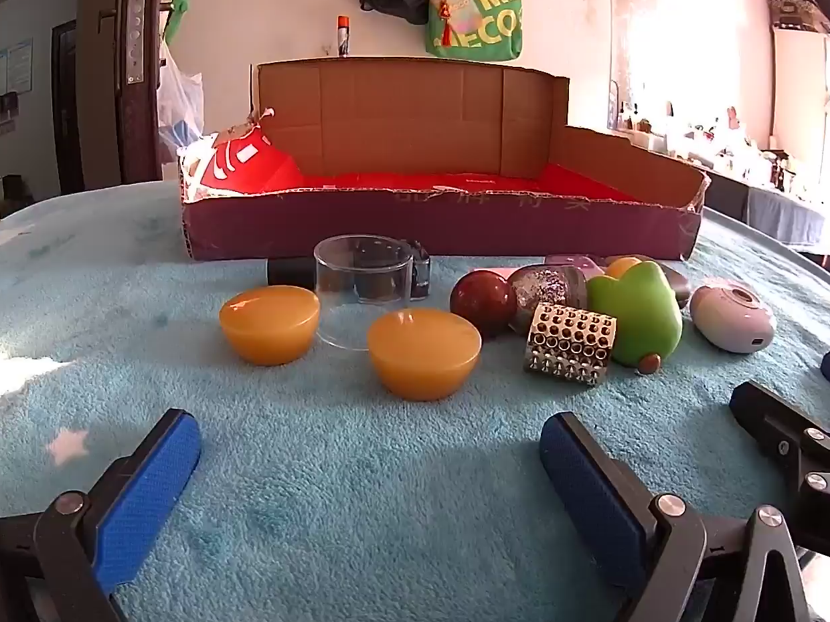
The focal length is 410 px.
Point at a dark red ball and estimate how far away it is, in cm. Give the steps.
Location: (480, 297)
Edges: (458, 280), (510, 319)
Size in pixels = √((510 - 458)² + (319 - 280)²) = 65 px
Real size ≈ 2.5 cm
Depth = focal length · real size / size in pixels = 410 · 2.5 / 65 = 15.8 cm
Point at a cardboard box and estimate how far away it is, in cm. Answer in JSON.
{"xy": [455, 156], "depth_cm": 45.2}
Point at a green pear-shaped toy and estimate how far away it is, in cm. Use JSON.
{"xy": [640, 297], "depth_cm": 13.2}
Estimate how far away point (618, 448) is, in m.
0.101
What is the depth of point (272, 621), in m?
0.061
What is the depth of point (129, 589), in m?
0.061
